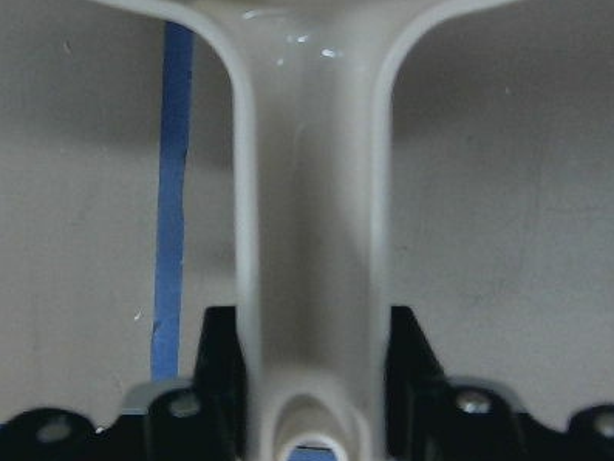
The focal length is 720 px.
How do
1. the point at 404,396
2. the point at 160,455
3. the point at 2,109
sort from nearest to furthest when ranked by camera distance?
the point at 160,455 < the point at 404,396 < the point at 2,109

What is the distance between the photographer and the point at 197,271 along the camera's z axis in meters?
0.26

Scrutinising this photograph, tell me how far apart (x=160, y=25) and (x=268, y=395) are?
144 mm

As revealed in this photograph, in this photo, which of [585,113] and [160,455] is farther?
[585,113]

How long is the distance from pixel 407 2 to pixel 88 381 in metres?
0.19

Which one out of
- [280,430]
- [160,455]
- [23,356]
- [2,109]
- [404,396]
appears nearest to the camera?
[160,455]

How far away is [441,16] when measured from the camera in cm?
15.3

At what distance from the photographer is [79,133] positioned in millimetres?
250

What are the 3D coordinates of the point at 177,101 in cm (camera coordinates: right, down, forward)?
(-4.6, -4.6, 24.9)

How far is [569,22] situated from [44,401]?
9.32 inches

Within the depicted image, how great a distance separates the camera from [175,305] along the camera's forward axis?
26.6cm

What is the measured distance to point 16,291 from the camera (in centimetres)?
26.1

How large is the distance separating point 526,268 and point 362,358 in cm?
13.8

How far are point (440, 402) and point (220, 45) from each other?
81mm

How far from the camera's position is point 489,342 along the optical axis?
0.902 ft

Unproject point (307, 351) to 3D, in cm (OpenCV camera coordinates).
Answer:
(0.0, 2.7, 16.1)

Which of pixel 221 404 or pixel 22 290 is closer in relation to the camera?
pixel 221 404

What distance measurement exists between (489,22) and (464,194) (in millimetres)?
61

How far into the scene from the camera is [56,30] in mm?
241

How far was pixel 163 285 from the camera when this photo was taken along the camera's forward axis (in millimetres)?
264

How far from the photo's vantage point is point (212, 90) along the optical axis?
248 mm

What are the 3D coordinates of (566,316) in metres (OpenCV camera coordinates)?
(0.095, 0.031, 0.274)

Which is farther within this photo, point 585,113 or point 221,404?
point 585,113
